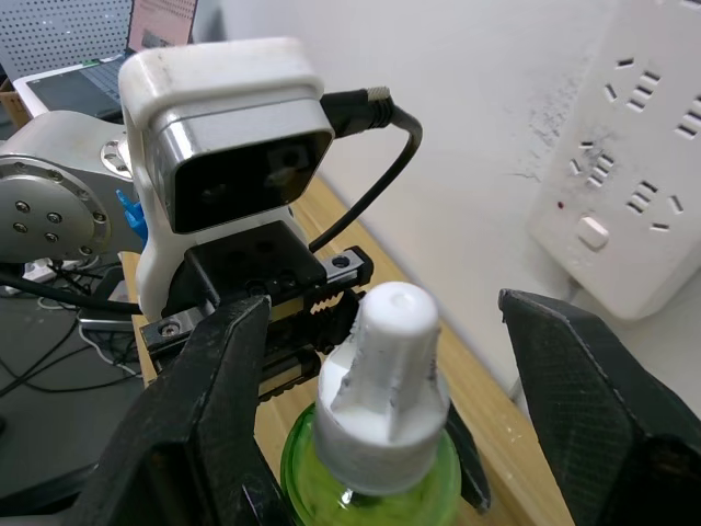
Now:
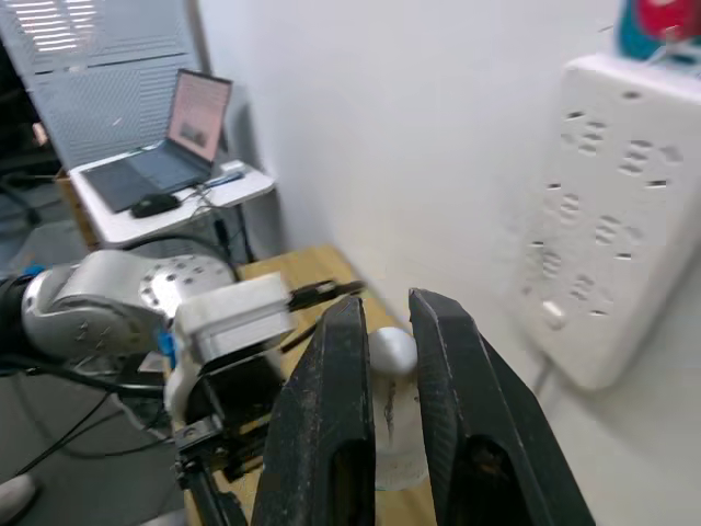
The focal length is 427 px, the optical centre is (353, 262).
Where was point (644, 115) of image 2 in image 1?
out of view
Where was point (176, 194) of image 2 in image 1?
hidden
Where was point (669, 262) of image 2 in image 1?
out of view
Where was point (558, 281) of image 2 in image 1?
[607, 190]
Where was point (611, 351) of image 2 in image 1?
[670, 272]
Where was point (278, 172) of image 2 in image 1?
hidden
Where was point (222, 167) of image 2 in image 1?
hidden
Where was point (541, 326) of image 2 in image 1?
[574, 247]
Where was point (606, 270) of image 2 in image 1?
[682, 171]
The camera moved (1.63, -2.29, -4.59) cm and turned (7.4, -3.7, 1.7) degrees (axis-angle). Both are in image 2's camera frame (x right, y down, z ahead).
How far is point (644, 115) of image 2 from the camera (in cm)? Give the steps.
In image 1: out of view, so can't triangulate
Estimated depth ≈ 17.0 cm
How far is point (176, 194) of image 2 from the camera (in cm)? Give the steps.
In image 1: hidden, so can't triangulate
Estimated depth ≈ 87.6 cm
